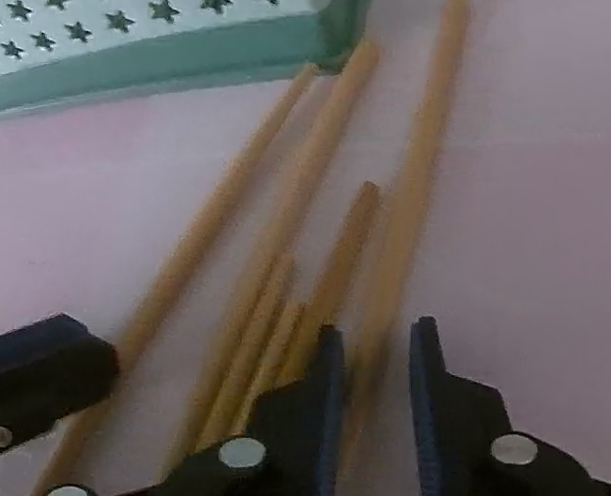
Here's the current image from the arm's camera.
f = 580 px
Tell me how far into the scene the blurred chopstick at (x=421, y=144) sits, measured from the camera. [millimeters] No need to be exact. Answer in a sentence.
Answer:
The blurred chopstick at (x=421, y=144) sits 156 millimeters from the camera.
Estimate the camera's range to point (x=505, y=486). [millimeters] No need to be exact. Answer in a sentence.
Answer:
The camera depth at point (x=505, y=486) is 74 millimeters.
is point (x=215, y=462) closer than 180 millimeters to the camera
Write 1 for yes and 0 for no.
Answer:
1
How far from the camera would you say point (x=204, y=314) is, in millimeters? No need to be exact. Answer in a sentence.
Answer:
Judging by eye, point (x=204, y=314) is 153 millimeters from the camera.
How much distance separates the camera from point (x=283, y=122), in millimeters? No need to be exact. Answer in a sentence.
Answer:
The camera is separated from point (x=283, y=122) by 176 millimeters.
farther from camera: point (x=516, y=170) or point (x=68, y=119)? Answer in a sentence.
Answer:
As for point (x=516, y=170) and point (x=68, y=119), the farther away is point (x=68, y=119).
